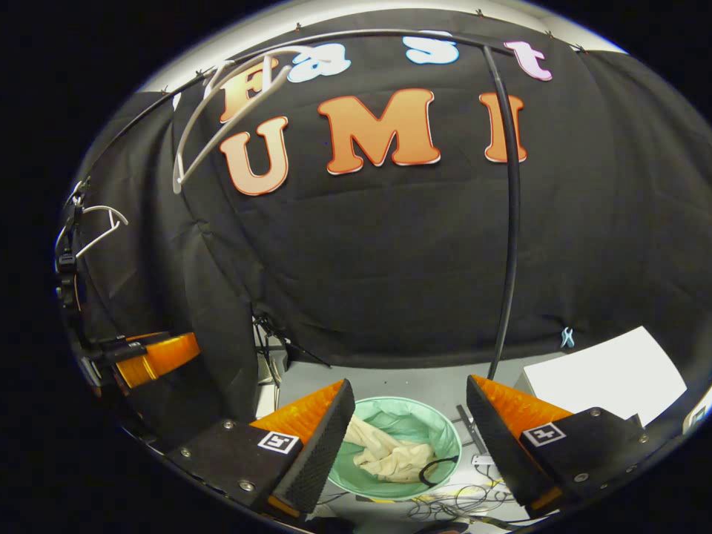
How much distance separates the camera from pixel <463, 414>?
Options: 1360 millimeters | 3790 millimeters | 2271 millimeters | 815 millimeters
815 millimeters
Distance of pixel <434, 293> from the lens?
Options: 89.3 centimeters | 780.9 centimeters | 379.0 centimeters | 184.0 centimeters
89.3 centimeters
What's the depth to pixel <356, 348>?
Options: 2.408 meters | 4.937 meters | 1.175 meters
1.175 meters
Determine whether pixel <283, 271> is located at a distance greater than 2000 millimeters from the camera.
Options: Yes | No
No
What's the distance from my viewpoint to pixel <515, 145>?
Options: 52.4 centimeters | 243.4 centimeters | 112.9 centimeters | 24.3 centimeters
24.3 centimeters
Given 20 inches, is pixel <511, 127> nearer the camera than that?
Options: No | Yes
Yes
